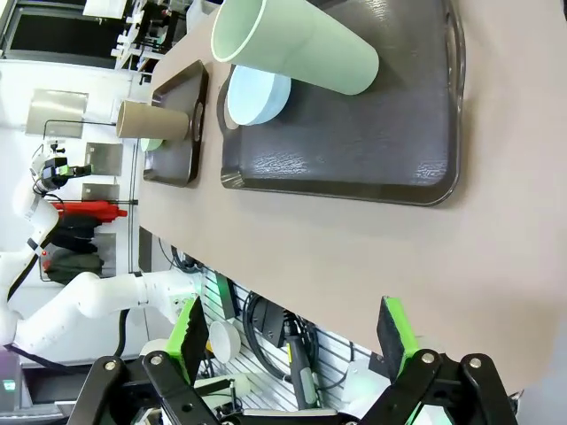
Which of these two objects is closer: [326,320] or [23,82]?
[326,320]

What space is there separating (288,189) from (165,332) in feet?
11.940

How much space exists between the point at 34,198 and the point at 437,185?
1.007 metres

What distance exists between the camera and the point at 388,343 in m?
0.125

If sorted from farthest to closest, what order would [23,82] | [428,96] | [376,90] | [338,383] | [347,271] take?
[23,82], [338,383], [347,271], [376,90], [428,96]

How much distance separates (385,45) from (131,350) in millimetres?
4836

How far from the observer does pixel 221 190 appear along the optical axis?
0.573 metres

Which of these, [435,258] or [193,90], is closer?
[435,258]

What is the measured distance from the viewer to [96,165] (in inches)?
135.73

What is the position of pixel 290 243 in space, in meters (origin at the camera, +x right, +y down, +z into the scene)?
(0.004, 0.031, 0.427)

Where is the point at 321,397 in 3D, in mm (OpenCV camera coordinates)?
(68, 355, 571)

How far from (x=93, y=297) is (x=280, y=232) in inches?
25.86

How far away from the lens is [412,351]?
0.102 m

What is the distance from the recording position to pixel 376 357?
0.470m

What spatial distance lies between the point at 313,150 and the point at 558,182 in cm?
27.3

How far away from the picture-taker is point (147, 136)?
0.641m

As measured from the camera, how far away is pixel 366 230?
33.4 cm

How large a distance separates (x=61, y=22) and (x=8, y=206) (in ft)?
7.585

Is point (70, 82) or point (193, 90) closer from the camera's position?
point (193, 90)

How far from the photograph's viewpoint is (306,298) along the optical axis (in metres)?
0.404

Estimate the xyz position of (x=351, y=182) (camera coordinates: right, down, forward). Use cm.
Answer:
(6.9, -4.0, 34.0)

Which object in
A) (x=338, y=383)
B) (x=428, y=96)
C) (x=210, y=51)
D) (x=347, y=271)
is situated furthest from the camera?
(x=210, y=51)

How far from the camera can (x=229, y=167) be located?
0.514 meters
